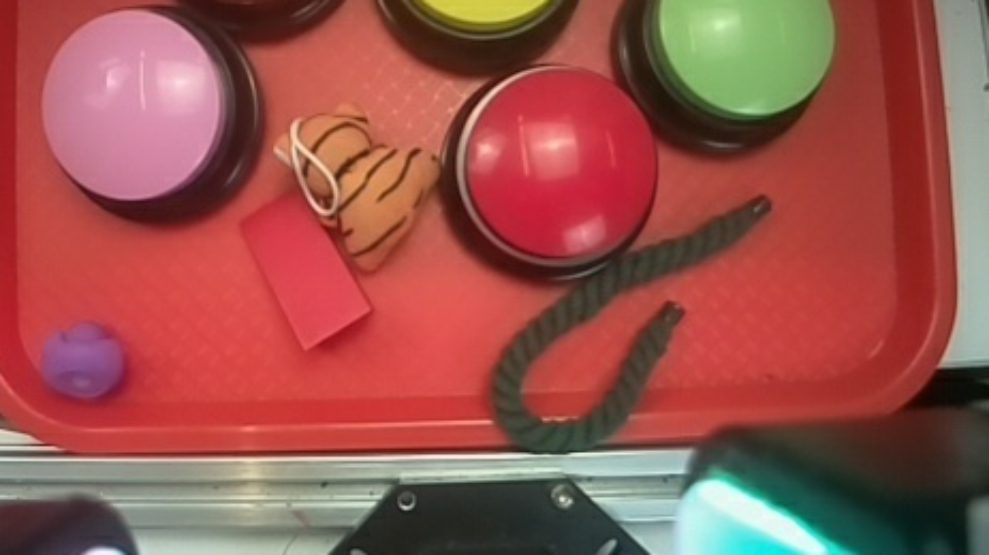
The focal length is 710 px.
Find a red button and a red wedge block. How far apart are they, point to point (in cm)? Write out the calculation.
Red button: pixel (556, 161), depth ≈ 25.5 cm
Red wedge block: pixel (304, 272), depth ≈ 27.3 cm
Gap in the image plane ≈ 10.2 cm
Depth gap = 27.3 − 25.5 = 1.8 cm
Distance = √(gap in the image plane² + depth gap²) = √(10.2² + 1.8²) = 10.4 cm
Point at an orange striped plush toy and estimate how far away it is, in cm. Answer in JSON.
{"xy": [370, 184], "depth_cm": 25.4}
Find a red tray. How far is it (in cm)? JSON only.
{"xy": [861, 299], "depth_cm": 29.4}
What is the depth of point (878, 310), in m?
0.294
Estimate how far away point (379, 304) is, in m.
0.290
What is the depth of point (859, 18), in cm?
30.0
